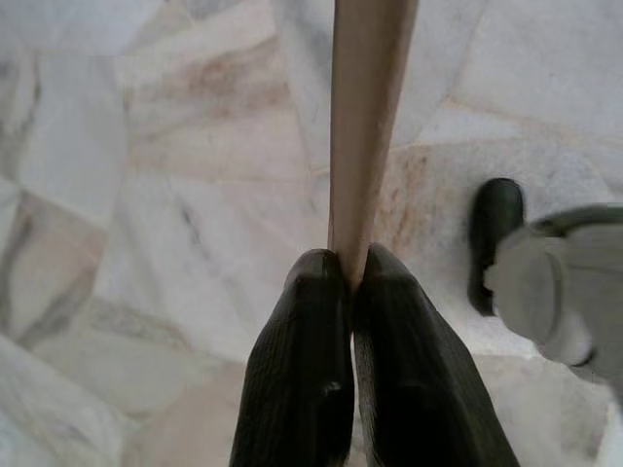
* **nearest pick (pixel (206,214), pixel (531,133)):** pixel (531,133)
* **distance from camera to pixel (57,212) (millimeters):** 838
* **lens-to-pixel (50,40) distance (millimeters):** 836
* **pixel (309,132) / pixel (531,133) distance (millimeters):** 336
